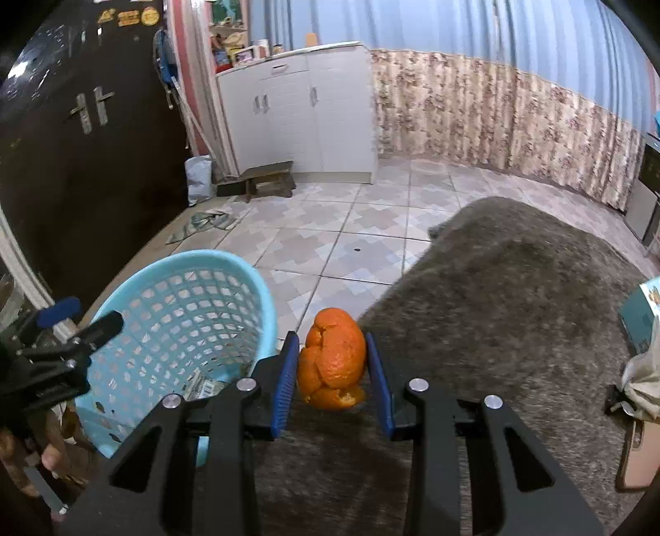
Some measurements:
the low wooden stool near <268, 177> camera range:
60.5 inches.
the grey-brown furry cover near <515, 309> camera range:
6.4 inches.
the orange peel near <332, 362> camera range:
3.8 inches.
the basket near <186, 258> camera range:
10.8 inches.
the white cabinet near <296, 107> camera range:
51.6 inches.
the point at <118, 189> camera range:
42.5 inches.
